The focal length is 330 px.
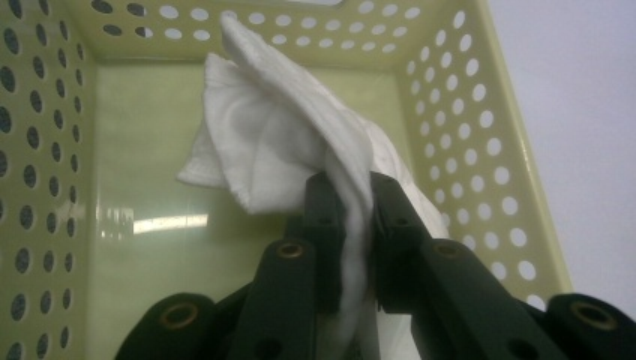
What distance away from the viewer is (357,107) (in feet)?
0.746

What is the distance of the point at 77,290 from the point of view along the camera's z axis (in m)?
0.147

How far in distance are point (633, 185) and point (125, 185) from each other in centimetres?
40.6

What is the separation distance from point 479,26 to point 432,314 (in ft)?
0.525

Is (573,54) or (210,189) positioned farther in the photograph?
(573,54)

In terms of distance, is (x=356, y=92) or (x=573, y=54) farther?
(x=573, y=54)

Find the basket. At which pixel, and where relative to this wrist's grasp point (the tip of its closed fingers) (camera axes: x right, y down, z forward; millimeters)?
(482, 150), offset (76, -23, 56)

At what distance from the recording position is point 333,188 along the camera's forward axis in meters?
0.097

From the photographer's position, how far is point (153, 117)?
0.189 m

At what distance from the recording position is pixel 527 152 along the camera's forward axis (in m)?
0.150

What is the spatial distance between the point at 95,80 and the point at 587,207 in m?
0.368

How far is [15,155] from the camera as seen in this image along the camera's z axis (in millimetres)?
112

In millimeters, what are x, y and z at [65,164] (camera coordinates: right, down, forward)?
(-113, -7, 144)

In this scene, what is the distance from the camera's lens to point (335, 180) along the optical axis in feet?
0.318

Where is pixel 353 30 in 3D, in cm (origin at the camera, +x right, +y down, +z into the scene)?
(2.2, -9.2, 20.0)

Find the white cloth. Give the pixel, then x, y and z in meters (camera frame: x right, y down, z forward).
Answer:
(287, 143), at (-0.010, -0.013, 0.110)

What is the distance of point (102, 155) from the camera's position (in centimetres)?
17.6

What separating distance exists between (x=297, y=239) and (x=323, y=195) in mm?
19

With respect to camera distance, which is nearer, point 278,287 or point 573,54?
point 278,287
